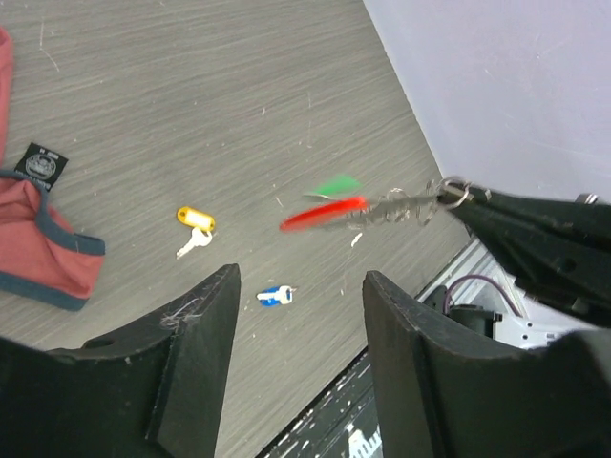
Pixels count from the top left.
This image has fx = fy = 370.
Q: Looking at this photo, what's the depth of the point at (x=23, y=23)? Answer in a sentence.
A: Measured from the camera, the point at (x=23, y=23) is 0.401 meters away.
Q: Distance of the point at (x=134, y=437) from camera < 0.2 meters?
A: yes
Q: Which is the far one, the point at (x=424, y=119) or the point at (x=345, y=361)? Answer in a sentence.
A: From the camera's viewpoint, the farther of the point at (x=424, y=119) and the point at (x=345, y=361) is the point at (x=424, y=119).
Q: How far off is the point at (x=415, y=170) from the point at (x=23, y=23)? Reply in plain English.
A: Straight-line distance, the point at (x=23, y=23) to the point at (x=415, y=170): 0.616 meters.
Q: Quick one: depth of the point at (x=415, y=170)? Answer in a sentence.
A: The picture puts the point at (x=415, y=170) at a depth of 0.718 meters.
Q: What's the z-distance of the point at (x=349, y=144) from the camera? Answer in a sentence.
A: The camera sees the point at (x=349, y=144) at a depth of 0.634 meters.
